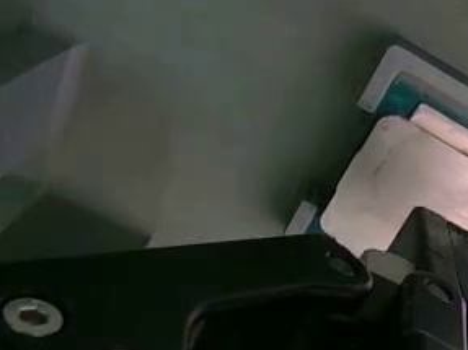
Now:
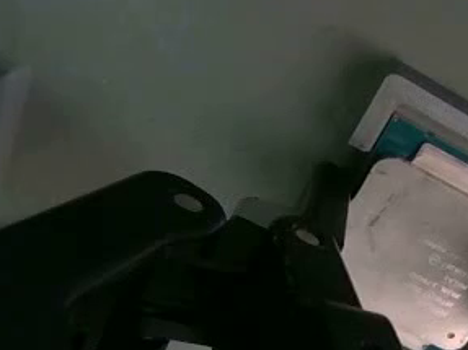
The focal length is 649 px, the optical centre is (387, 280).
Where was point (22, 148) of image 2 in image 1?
[77, 112]
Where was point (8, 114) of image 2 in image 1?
[68, 82]
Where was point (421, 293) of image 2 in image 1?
hidden
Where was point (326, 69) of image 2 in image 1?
[338, 42]
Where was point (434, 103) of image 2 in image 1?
[429, 70]
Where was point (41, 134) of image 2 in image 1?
[94, 99]
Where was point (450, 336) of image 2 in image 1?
hidden
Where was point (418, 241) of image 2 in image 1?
[415, 191]
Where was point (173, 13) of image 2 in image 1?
out of view
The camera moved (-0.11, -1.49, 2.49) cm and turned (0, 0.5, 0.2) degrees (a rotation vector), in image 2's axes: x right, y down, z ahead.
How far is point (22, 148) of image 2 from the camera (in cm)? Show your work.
Match in image 1: (77, 112)
Lens distortion: too large to triangulate
Depth ≈ 14.9 cm
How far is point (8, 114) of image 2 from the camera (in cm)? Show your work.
Match in image 1: (68, 82)
Lens distortion: small
Corrected for the turn = (68, 82) rotated by (0, -0.5, -0.2) degrees = (60, 82)
Disparity in x = 60 - 8 = 52 px
Pixels from centre = 60 - 387 = -327 px
Depth = (focal length * move right - pixels from centre * move ahead) / disparity = (649 * (-0.11) - (-327) * 2.49) / 52 = (-71.39 - (-814.23)) / 52 = 742.84 / 52 = 14.3 cm
